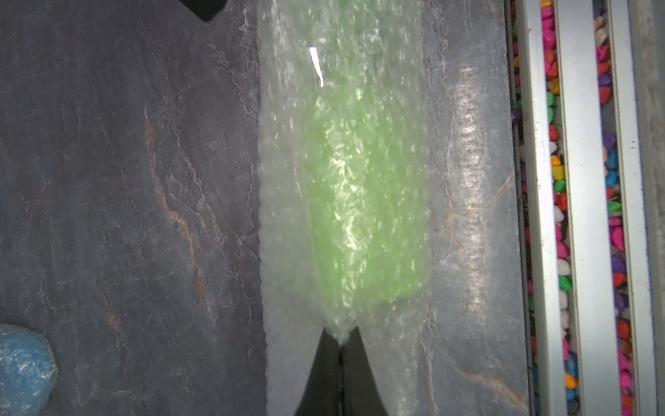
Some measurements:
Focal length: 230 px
Q1. pixel (167, 380) or pixel (592, 106) nearer to camera
Tell me briefly.
A1. Looks like pixel (592, 106).

Q2. What is the depth value of pixel (582, 310)? Round it. Answer in a sentence.
A2. It's roughly 6 inches from the lens.

Q3. What's the distance from my viewpoint to pixel (229, 149)? Round it. Tell me briefly.
A3. Close to 8 inches.

